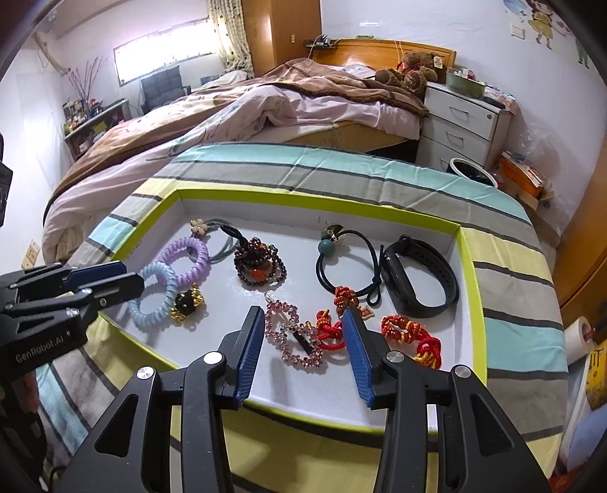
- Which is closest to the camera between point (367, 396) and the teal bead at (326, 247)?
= point (367, 396)
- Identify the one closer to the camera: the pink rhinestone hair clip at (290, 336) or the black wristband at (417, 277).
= pink rhinestone hair clip
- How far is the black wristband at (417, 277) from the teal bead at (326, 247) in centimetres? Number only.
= 7.6
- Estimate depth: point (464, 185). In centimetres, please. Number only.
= 24.6
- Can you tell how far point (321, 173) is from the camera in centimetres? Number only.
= 27.4
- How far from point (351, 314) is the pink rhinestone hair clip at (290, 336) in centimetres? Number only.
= 4.9
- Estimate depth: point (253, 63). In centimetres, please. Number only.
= 194.7
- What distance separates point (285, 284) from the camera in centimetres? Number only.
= 16.9
